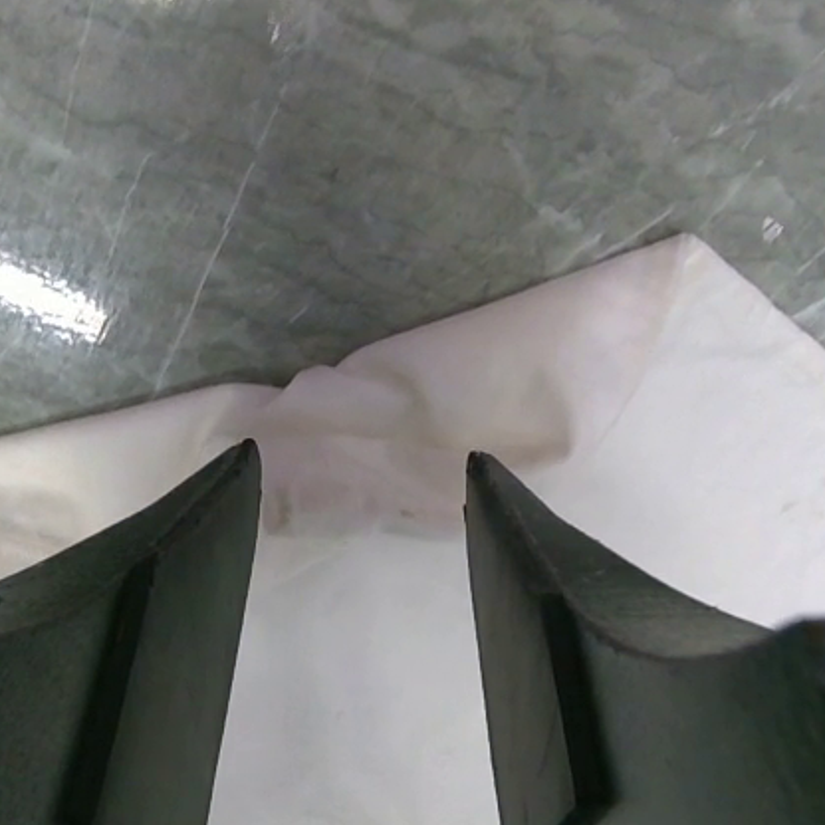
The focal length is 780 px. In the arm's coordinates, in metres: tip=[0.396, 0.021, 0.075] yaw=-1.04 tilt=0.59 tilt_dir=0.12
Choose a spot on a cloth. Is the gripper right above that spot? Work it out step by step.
Cloth: at (643, 387)
Going straight down, the gripper lands at: (311, 363)
Offset right in the picture ≈ 0.099 m
Offset up in the picture ≈ -0.014 m
Picture right, in the arm's axes = (cos(yaw), sin(yaw)) = (cos(-1.04), sin(-1.04)) = (0.506, -0.862)
Picture up, in the arm's axes = (-sin(yaw), cos(yaw)) = (0.862, 0.506)
Move = offset right × picture right + offset up × picture up = 0.099 × (0.506, -0.862) + (-0.014) × (0.862, 0.506) = (0.038, -0.092) m
New position = tip + move = (0.396, 0.021) + (0.038, -0.092) = (0.434, -0.071) m
Length of the move = √(0.038² + (-0.092)²) = 0.100 m
Lined up (within 0.02 m)? 0.100 ≥ 0.02, so no
